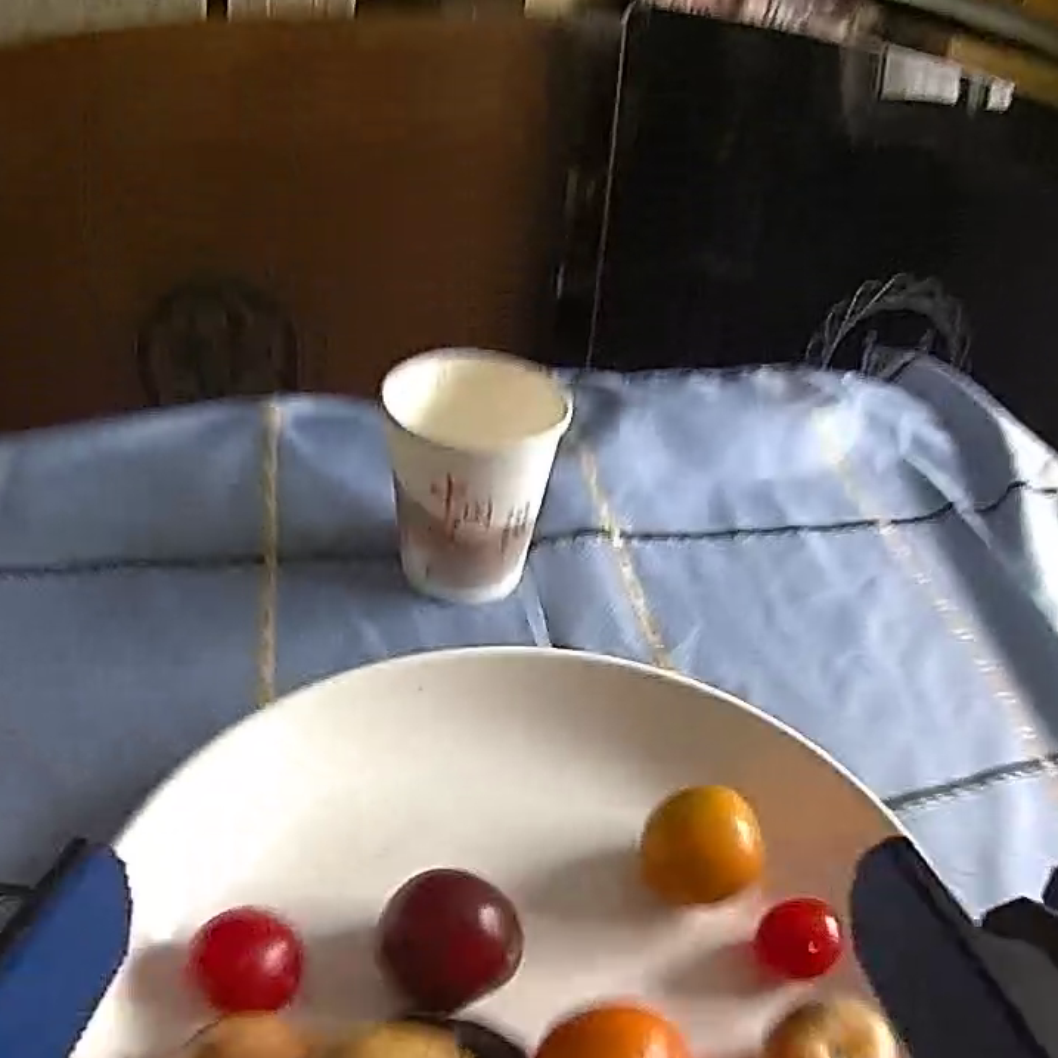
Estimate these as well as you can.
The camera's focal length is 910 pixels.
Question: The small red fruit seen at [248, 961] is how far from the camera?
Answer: 8.6 in

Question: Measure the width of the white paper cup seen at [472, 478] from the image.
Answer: 2.5 in

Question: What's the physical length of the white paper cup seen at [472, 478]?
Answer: 4.1 in

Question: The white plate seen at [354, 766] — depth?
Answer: 11.3 in

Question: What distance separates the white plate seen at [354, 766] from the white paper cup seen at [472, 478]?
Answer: 4.5 in

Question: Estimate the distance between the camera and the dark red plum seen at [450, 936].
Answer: 8.8 in

